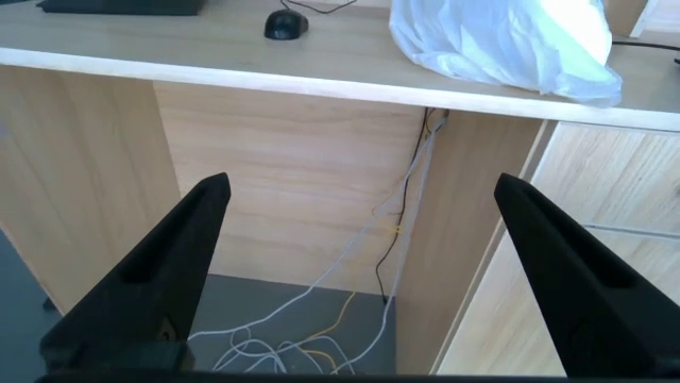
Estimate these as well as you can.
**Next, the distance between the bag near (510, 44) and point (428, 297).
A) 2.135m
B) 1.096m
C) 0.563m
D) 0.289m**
C

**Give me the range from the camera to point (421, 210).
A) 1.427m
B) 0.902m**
B

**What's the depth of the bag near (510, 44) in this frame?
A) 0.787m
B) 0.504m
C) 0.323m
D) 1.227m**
C

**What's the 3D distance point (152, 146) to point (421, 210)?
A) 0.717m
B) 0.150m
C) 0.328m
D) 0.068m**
A

